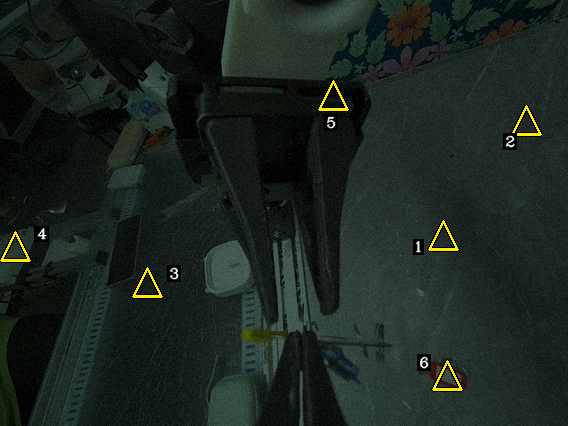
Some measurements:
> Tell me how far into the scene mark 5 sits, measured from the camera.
~12.7 centimetres
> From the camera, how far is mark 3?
~58.1 centimetres
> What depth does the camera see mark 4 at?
~72.4 centimetres
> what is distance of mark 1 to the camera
~41.2 centimetres
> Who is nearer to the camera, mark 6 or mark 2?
Mark 6
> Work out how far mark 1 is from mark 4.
~105.1 centimetres
